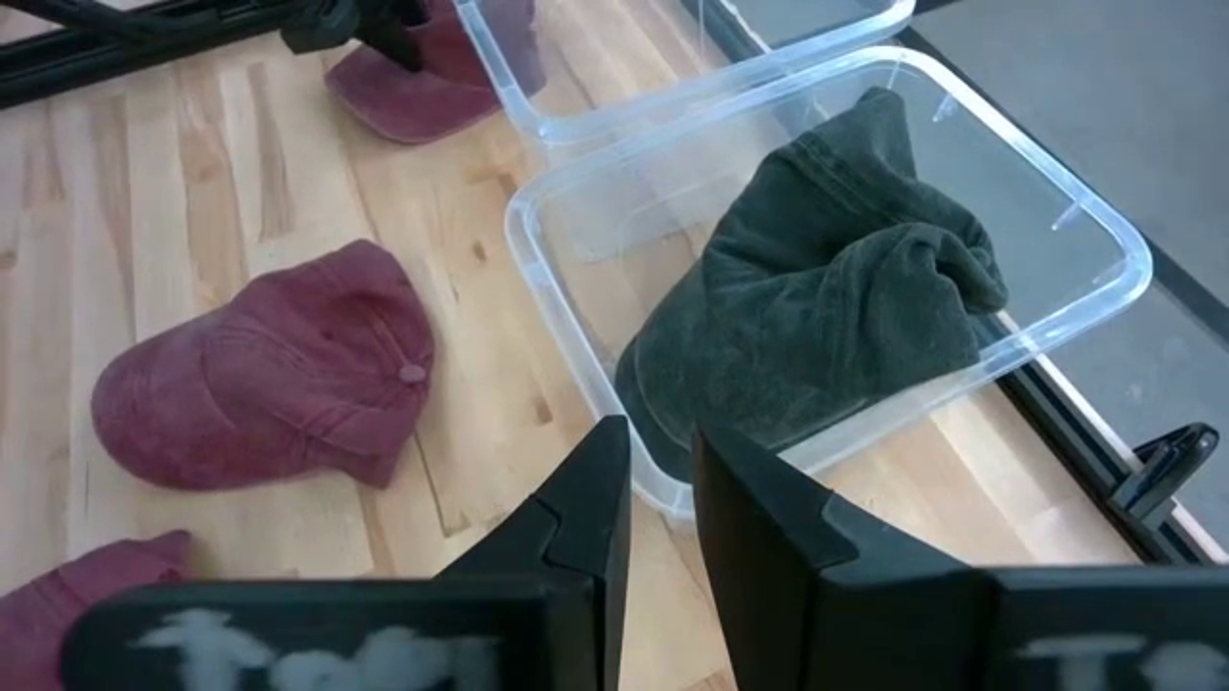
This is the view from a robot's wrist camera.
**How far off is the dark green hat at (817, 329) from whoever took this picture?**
Around 10.4 in.

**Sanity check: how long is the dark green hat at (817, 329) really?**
Around 7.5 in.

